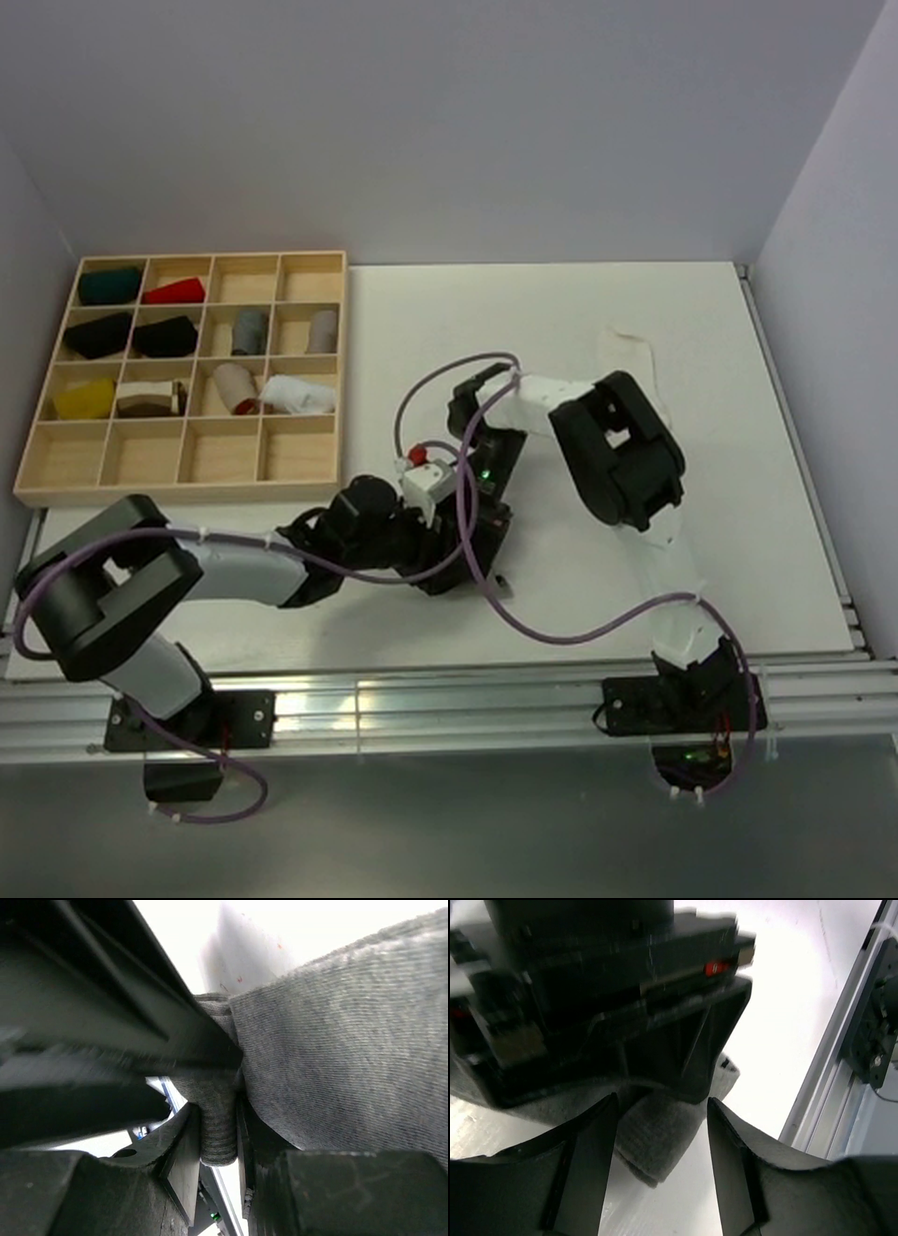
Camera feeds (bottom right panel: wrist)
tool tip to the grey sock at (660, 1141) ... 1 in
